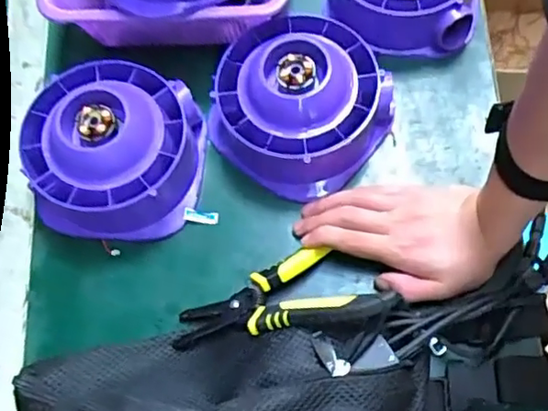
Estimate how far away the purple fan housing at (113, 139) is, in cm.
47.8
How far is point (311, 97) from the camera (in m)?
0.453
